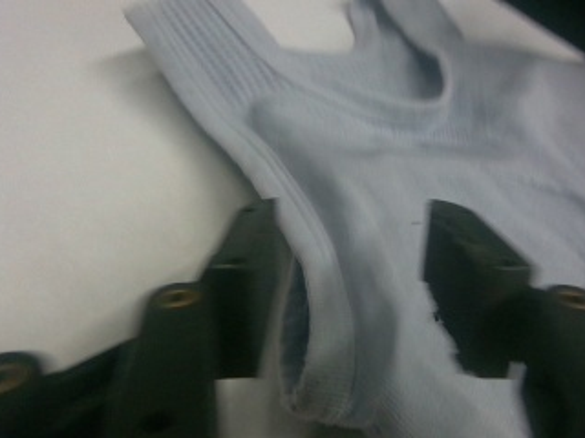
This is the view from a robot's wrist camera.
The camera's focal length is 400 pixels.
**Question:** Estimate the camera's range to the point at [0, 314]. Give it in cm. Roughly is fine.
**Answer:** 13

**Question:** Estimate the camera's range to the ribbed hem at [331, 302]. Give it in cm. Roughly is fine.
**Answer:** 12

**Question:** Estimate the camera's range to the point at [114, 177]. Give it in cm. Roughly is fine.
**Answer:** 17

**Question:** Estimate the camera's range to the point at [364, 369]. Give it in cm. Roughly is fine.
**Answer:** 11

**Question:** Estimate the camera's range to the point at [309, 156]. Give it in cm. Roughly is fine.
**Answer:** 17

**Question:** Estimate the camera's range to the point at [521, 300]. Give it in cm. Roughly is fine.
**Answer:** 7

